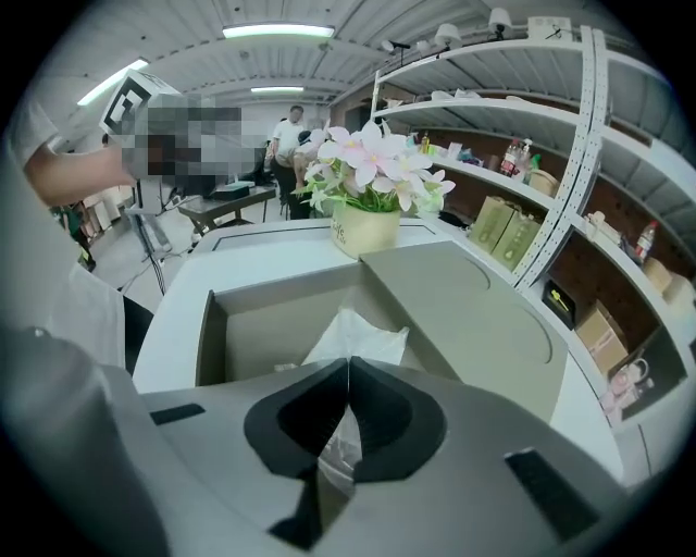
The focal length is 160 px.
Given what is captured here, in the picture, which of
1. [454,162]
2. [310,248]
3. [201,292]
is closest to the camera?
[201,292]

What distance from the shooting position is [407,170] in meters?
0.16

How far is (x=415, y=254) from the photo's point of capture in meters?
0.20

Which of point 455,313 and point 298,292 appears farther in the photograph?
point 298,292

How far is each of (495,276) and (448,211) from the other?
1.43 meters

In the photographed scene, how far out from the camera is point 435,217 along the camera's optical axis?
3.659ft

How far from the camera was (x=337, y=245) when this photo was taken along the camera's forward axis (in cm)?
27.8

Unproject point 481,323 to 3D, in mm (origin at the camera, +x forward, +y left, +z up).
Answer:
(121, -119, -40)

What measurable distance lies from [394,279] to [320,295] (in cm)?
8.6

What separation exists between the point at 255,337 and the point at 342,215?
0.654 feet

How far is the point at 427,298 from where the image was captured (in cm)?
14.0

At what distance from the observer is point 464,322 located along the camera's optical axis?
121 millimetres

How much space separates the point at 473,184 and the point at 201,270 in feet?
6.17

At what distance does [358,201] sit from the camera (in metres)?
0.22

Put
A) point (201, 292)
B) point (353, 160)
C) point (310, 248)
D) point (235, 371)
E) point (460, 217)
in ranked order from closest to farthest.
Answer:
point (235, 371)
point (353, 160)
point (201, 292)
point (310, 248)
point (460, 217)

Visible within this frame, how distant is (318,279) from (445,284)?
0.446 ft

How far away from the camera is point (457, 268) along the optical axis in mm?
185

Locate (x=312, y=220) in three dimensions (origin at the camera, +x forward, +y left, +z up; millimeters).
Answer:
(371, 84, 136)

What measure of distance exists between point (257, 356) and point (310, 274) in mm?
95

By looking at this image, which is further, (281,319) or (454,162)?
(454,162)

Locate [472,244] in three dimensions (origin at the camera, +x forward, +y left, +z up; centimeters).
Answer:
(83.6, -73.7, 20.3)

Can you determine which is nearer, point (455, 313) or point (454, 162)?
point (455, 313)

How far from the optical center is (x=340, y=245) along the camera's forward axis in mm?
267
